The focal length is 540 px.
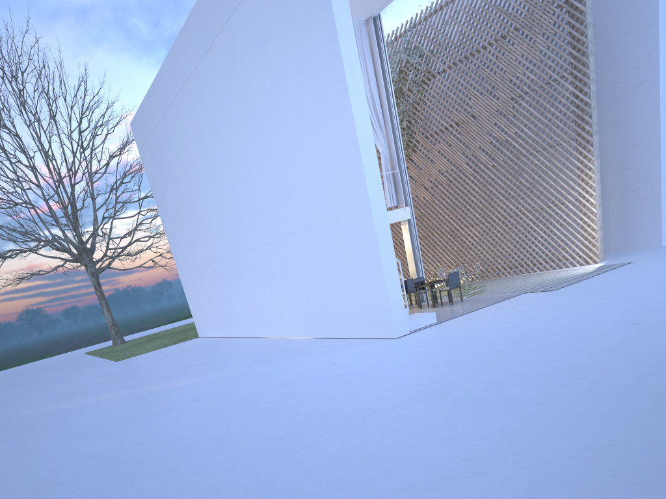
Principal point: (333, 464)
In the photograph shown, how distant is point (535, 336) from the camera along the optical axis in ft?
14.7

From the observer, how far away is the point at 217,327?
36.1 feet

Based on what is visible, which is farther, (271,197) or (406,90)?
(406,90)

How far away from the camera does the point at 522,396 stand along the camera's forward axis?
316cm

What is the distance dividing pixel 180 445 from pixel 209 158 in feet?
20.8

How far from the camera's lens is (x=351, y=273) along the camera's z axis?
6.24m

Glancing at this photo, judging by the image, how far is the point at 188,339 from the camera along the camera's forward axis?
12.6 meters

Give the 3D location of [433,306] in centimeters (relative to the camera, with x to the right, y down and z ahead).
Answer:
(141, -223, 753)

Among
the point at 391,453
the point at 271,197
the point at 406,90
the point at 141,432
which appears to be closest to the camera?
the point at 391,453

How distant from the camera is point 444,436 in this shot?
2.87 m

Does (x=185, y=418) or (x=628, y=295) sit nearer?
(x=185, y=418)

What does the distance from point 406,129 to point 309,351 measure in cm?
545

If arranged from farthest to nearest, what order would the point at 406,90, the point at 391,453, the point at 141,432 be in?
the point at 406,90
the point at 141,432
the point at 391,453

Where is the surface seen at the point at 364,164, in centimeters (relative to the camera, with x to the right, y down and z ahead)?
(32, -301, 536)

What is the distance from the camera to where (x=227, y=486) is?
9.66 feet

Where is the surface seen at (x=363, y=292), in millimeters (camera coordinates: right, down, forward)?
(349, -1992, 6177)

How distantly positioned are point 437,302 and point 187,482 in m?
5.78

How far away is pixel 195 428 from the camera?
4.35 meters

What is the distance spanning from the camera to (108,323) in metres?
16.8

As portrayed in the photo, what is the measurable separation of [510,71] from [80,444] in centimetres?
781

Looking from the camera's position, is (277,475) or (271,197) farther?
(271,197)

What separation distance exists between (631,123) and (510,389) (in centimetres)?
691

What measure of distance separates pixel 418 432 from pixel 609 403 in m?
0.98
